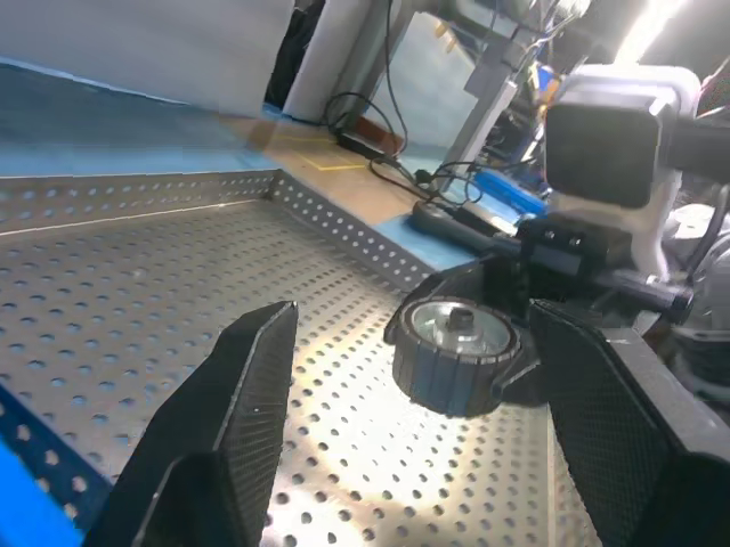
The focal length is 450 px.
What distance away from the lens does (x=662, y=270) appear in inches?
7.47

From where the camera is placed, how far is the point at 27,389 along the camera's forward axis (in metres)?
0.190

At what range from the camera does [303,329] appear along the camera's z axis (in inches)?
13.33

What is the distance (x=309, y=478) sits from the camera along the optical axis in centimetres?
22.8

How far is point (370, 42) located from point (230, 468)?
1121 mm

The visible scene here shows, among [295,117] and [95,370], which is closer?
[95,370]

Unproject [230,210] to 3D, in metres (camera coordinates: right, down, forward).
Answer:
(-0.139, -0.068, 0.457)

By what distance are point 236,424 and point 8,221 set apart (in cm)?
28.6

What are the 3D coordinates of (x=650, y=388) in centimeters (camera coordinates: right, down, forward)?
(4.2, 1.7, 6.6)

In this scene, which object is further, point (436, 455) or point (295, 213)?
point (295, 213)

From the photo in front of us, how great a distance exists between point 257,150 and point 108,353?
50.6cm

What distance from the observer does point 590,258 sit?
185 millimetres

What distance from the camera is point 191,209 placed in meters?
0.414

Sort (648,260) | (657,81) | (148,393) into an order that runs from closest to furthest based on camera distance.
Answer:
1. (657,81)
2. (648,260)
3. (148,393)

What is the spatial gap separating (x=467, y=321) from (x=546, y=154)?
0.078m

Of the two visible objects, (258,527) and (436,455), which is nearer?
(258,527)

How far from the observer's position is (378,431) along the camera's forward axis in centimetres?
28.2

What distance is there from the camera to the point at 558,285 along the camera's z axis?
0.197 metres

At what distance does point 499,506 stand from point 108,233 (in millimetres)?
321

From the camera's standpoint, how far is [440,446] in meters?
0.299

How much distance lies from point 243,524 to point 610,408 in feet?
0.197

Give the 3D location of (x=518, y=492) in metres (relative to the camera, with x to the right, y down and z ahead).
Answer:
(0.099, 0.143, 0.292)

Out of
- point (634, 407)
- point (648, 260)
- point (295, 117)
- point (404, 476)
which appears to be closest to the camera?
point (634, 407)
